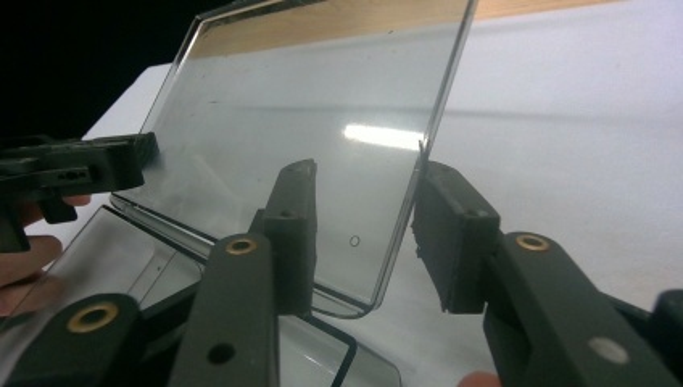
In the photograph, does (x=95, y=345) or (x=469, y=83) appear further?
(x=469, y=83)

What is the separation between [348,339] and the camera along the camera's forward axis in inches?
3.31

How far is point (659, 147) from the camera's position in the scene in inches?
4.64

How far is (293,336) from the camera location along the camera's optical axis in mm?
141

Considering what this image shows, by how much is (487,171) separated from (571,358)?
11.1cm

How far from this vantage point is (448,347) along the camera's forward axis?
0.114m

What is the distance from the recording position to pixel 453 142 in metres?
0.161

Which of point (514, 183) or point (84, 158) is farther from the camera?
point (84, 158)

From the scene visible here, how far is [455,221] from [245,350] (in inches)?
1.78

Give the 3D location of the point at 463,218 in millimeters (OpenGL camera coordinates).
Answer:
(23, -5, -67)

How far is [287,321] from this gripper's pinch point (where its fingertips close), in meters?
0.066

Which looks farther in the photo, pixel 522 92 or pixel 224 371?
pixel 522 92

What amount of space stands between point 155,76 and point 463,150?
423 mm

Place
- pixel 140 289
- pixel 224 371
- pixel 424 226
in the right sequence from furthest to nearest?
pixel 140 289, pixel 424 226, pixel 224 371

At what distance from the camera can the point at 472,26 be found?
0.201 meters

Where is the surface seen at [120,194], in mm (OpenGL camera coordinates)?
(-120, -1, -188)

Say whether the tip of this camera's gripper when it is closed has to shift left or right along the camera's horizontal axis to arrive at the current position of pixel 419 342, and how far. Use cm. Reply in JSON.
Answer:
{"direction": "right", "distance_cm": 1.8}

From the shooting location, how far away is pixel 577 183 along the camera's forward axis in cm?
12.4

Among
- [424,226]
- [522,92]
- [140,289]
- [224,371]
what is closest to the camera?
[224,371]

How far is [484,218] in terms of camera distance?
0.217ft

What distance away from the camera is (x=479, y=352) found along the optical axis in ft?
0.357

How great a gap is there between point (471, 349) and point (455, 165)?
7.5 cm

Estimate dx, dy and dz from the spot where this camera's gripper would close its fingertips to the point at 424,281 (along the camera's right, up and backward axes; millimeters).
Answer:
(22, -26, -18)

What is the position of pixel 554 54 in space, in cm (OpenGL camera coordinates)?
(10.0, 6.5, -16.2)

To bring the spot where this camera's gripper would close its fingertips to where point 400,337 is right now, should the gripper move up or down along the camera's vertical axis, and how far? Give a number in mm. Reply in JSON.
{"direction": "down", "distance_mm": 44}

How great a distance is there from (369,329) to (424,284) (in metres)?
0.026

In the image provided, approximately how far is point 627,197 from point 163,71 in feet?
1.553
